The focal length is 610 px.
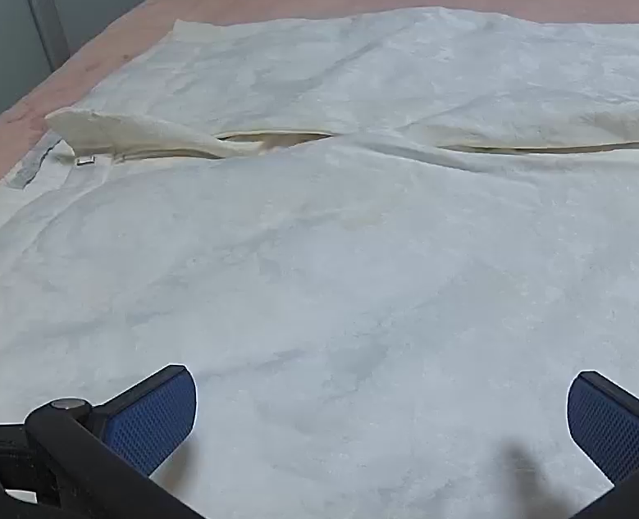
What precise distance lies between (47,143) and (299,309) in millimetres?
243

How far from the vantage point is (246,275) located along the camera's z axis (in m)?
0.235

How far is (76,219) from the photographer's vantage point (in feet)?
0.929

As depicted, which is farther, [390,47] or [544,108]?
[390,47]

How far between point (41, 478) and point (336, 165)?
0.650 ft

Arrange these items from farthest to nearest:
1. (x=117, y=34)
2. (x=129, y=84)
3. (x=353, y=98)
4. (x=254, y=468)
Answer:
(x=117, y=34) → (x=129, y=84) → (x=353, y=98) → (x=254, y=468)

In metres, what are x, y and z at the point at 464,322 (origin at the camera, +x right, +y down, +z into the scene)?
(0.047, 0.021, 0.196)

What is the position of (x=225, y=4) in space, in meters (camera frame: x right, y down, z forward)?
(-0.085, -0.220, 0.499)

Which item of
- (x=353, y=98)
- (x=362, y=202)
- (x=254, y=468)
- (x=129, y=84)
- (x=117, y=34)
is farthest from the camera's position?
(x=117, y=34)

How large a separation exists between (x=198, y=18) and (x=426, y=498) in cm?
44.5

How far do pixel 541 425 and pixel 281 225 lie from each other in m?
0.132

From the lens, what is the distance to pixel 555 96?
279mm

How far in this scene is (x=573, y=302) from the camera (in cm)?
19.3

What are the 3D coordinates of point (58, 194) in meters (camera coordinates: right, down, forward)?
(-0.143, -0.034, 0.312)

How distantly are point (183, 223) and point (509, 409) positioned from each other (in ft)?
0.526

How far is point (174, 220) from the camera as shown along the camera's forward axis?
0.267 metres

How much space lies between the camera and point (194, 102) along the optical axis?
0.359 m

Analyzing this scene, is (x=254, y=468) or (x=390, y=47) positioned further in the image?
(x=390, y=47)

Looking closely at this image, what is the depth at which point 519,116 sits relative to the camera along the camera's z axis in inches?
10.41

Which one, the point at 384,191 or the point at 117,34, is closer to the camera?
the point at 384,191

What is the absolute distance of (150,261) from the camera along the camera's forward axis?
0.822 ft

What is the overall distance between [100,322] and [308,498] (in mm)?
112

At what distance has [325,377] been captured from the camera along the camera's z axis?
19.2cm
